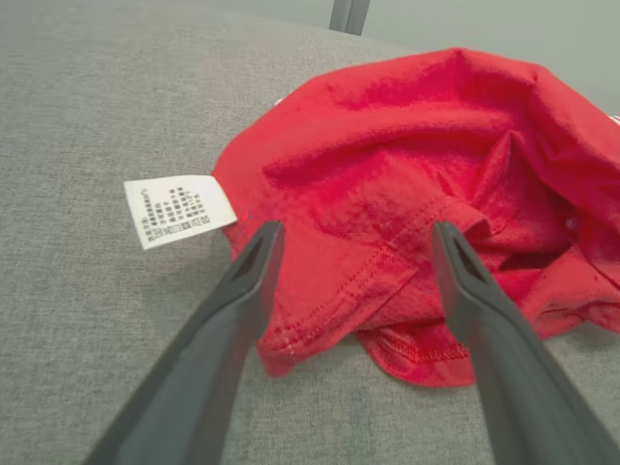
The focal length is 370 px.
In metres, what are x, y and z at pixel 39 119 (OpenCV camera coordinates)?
(-0.149, -0.063, 0.212)

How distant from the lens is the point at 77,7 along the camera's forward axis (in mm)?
304

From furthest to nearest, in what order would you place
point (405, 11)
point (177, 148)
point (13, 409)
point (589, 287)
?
point (405, 11)
point (177, 148)
point (589, 287)
point (13, 409)

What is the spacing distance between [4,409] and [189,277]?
0.07m

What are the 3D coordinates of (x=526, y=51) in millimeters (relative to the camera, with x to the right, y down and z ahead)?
(469, -392, 732)

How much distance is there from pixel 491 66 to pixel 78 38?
0.28 metres

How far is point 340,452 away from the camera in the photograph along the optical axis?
0.14m

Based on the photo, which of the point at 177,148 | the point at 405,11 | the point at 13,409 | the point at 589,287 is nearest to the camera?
the point at 13,409

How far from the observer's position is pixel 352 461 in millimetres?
143

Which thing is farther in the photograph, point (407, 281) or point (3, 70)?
point (3, 70)

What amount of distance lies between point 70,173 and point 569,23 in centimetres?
92.0

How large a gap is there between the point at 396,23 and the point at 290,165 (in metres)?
0.65

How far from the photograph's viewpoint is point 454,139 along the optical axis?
0.547 ft

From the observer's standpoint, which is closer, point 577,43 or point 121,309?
point 121,309

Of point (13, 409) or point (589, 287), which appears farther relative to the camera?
point (589, 287)

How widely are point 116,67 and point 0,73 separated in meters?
0.07

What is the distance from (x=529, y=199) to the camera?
0.570ft

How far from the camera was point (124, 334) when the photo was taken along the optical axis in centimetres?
15.4

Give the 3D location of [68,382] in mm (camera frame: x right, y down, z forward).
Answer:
(-87, 54, 142)

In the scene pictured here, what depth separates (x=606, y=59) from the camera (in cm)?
76.3

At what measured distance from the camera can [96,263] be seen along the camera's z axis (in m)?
0.17

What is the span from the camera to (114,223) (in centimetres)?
18.0

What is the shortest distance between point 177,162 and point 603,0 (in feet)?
2.98
